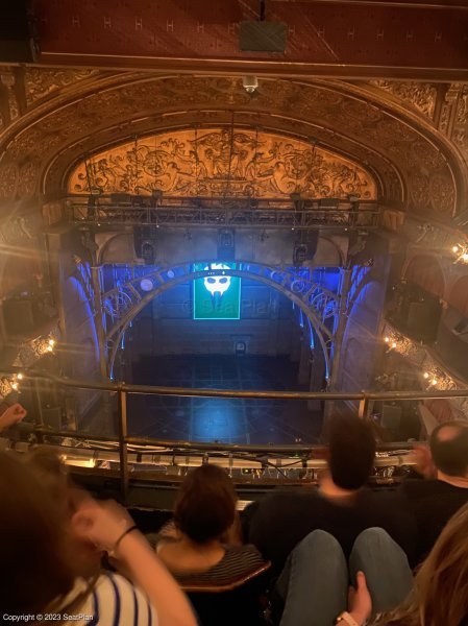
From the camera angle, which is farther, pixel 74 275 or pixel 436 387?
pixel 74 275

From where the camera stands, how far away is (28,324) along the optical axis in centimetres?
820

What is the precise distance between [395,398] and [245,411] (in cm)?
960

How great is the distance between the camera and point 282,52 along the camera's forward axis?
478cm

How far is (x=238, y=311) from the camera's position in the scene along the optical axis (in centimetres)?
1495

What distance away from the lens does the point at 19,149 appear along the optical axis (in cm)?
738

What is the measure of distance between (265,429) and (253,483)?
8.61 metres

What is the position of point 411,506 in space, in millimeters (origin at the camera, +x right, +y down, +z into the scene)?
(839, 916, 2203)

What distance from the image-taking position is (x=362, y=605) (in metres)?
1.72

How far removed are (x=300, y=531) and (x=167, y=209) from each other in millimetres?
8449

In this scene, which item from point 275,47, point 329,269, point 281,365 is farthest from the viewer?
point 281,365

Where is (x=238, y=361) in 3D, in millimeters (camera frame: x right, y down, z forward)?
(140, 1626, 15609)

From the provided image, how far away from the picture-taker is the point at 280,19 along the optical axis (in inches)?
186

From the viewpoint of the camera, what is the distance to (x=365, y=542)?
75.0 inches

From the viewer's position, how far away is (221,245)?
34.5 ft

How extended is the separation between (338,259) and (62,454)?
8.72 m

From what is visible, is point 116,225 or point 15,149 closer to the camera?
point 15,149

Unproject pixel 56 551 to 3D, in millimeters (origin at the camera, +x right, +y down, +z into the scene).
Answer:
(-385, 517, 1010)

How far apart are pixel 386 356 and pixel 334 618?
8.78 meters

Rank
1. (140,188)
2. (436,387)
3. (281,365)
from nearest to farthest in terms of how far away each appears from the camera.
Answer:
1. (436,387)
2. (140,188)
3. (281,365)

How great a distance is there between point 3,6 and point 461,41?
463 cm

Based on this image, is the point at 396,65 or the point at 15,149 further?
the point at 15,149

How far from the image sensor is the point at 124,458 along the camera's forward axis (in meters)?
3.01
